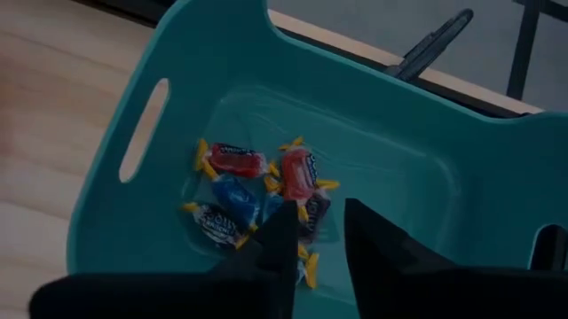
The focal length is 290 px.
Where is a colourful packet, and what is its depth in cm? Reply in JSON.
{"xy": [233, 159], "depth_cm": 17.0}
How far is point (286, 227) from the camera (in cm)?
8.0
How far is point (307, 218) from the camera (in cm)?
17.3
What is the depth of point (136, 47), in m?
0.187
